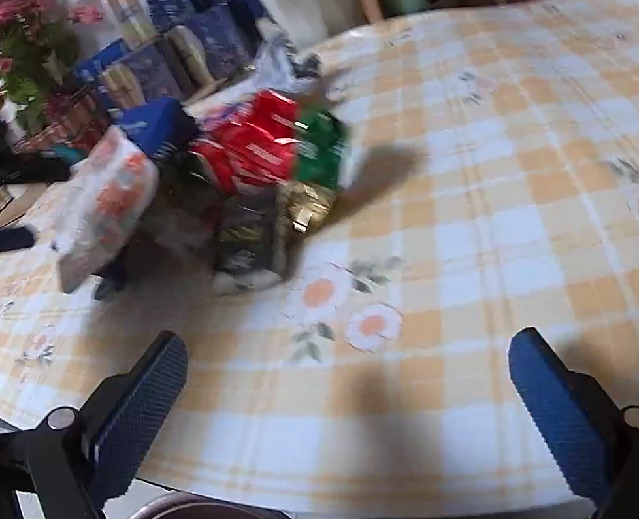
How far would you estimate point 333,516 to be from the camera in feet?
0.412

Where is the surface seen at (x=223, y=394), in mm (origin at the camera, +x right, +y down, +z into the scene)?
(-47, 66, 185)

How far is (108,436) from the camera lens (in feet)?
0.231

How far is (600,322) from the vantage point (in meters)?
0.131

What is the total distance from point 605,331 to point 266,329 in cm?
15.9

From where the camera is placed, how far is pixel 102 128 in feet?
2.949

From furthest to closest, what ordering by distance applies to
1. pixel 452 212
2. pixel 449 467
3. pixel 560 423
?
1. pixel 452 212
2. pixel 449 467
3. pixel 560 423

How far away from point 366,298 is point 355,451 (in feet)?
0.250

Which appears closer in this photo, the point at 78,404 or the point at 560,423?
the point at 560,423

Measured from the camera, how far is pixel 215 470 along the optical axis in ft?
0.511

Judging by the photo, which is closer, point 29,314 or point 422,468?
point 422,468

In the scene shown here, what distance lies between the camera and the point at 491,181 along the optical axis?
215mm

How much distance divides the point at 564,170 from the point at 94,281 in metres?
0.373

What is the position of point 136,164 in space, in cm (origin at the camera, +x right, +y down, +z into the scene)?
(-13.1, -6.5, 26.1)

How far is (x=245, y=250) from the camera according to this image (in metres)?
0.226

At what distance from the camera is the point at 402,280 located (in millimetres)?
192

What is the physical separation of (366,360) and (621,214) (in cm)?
14.4

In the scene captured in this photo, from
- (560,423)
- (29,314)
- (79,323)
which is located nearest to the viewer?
(560,423)

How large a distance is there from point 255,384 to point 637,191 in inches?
8.61

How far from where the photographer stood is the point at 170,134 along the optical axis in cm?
28.0

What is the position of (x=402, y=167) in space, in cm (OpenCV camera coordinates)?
(5.5, -6.1, 25.9)

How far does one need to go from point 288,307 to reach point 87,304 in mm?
201

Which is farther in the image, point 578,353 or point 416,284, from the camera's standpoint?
point 416,284
